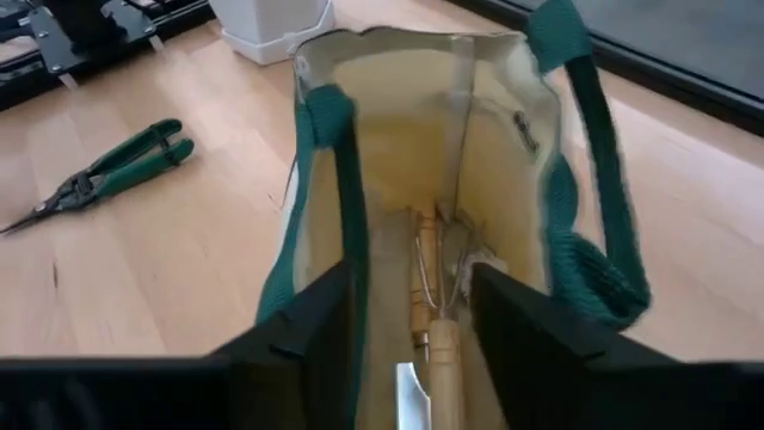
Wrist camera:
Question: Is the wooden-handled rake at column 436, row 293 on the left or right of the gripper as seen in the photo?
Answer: Right.

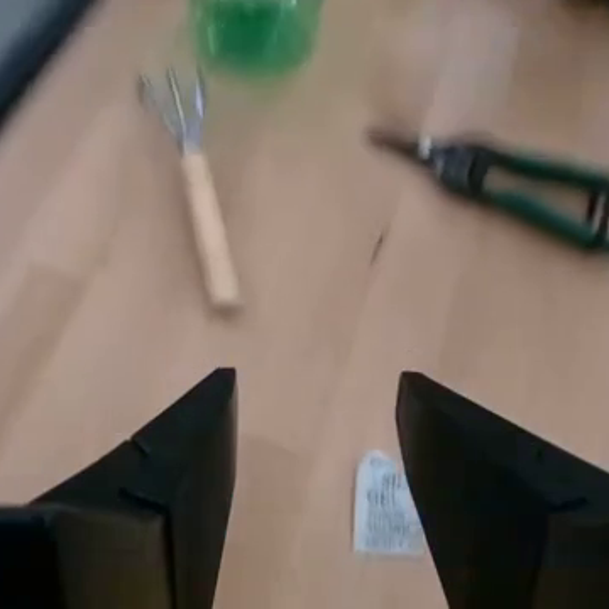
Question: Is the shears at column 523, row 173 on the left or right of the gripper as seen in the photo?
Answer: Right.

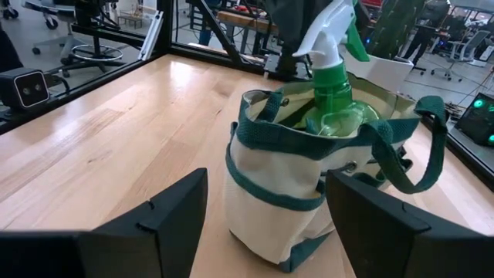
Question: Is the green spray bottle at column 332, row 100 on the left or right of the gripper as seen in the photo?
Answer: Right.

